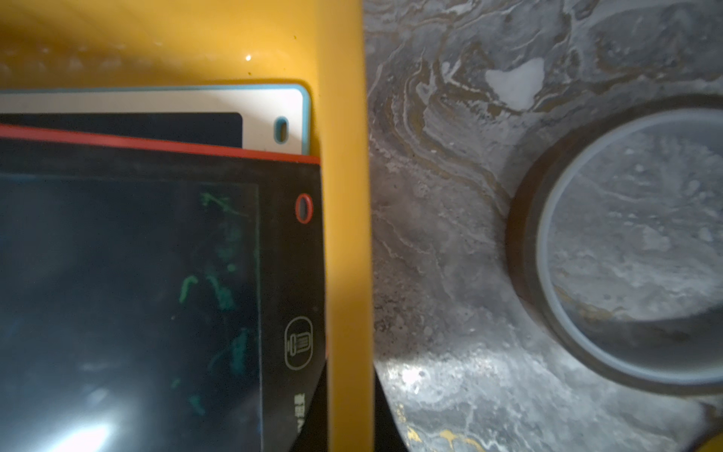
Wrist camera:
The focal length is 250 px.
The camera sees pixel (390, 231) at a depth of 11.3 cm.
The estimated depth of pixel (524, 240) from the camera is 9.5 cm.
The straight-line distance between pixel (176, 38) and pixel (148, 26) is 1.0 cm.
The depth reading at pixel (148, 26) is 10.2 cm.
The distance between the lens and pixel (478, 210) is 10.7 cm.
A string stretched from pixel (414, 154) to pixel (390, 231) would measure 3.3 cm.
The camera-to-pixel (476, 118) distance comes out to 10.6 cm.
